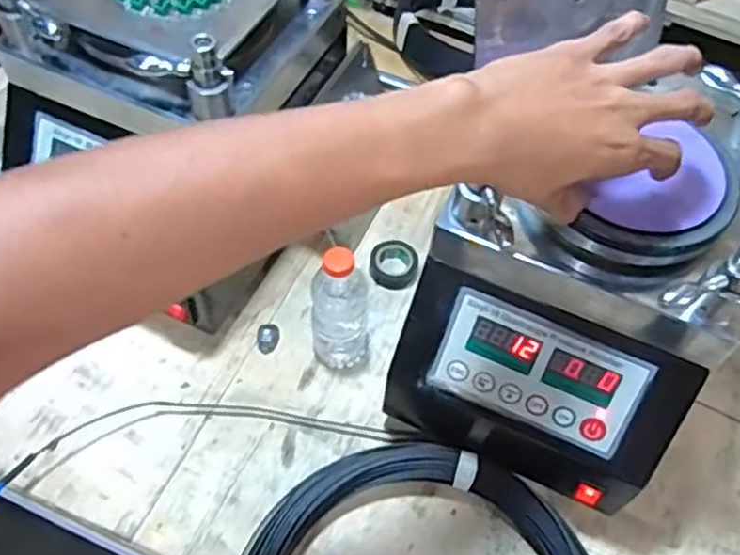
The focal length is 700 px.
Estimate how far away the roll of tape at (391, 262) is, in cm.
75.5
